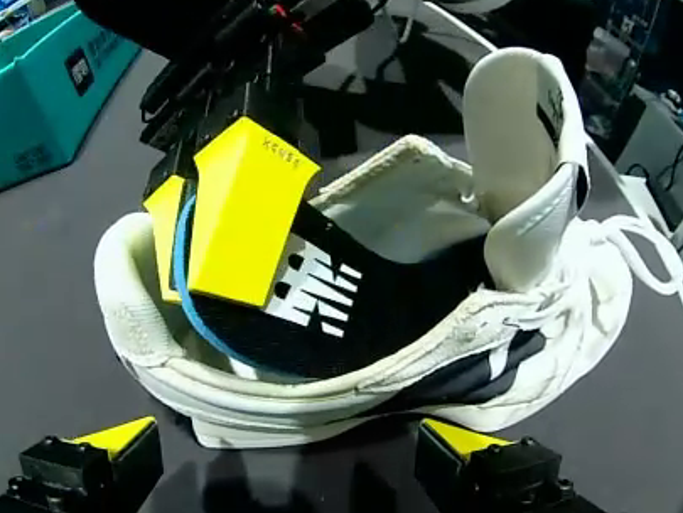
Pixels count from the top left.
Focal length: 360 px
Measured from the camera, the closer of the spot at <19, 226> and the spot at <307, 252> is the spot at <307, 252>.
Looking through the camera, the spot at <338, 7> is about 0.101 meters away.
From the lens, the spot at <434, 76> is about 0.415 meters away.
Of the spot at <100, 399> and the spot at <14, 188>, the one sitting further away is the spot at <14, 188>.
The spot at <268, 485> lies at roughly 0.153 meters from the camera.
